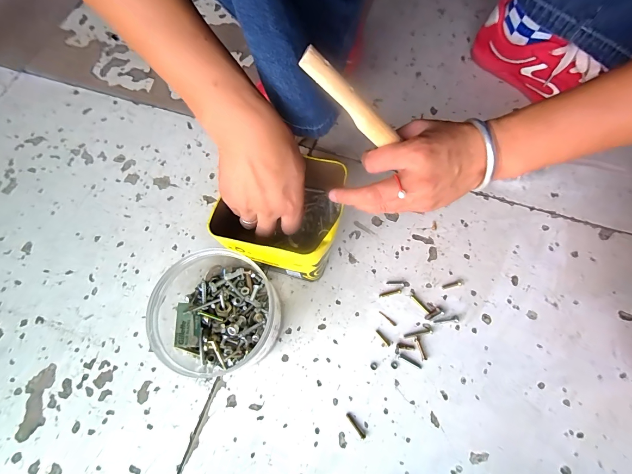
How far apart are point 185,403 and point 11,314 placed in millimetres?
242

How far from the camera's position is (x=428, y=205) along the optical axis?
28.9cm

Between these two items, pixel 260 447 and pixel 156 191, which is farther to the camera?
pixel 156 191

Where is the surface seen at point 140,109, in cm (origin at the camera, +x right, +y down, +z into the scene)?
(-26.6, -19.2, 47.2)

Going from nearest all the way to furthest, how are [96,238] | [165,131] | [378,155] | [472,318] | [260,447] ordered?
[378,155]
[260,447]
[472,318]
[96,238]
[165,131]

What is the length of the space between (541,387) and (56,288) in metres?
0.562

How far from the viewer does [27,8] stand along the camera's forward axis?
564 mm

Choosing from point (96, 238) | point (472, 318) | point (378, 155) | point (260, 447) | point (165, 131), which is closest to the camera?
point (378, 155)

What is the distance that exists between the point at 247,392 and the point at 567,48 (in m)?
0.535

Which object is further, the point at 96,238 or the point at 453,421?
the point at 96,238

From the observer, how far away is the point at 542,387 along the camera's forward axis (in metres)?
0.324

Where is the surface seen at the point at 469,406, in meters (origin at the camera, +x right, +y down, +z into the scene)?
(0.158, 0.174, 0.322)

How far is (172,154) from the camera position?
441mm

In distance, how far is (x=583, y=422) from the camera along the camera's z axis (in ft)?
1.022

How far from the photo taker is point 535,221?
38.7 centimetres

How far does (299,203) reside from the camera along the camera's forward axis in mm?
289

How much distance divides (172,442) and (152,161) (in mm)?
349

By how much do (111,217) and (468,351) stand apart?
0.462m

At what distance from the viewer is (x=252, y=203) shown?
279 millimetres

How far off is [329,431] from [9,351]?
0.375 meters

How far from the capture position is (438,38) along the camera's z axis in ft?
1.679

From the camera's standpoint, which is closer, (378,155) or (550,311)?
(378,155)

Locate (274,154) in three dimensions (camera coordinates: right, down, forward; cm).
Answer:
(-3.5, -6.9, 26.1)
